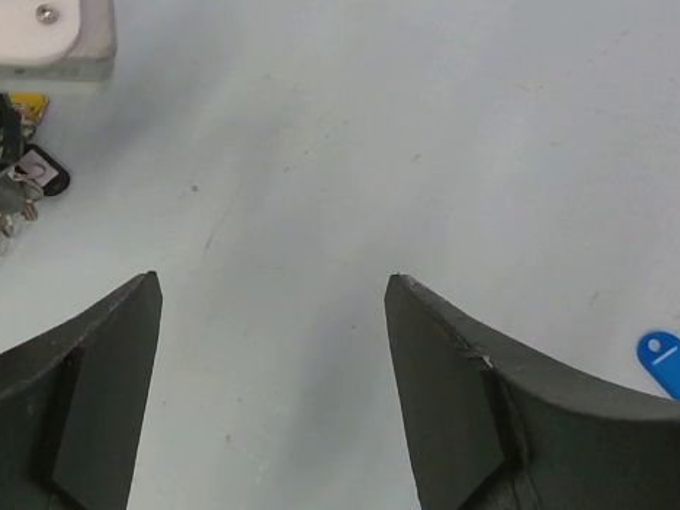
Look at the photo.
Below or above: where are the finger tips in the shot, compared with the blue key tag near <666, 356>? above
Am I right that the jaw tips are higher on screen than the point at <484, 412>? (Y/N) Y
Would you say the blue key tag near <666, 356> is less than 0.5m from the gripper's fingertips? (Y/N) Y
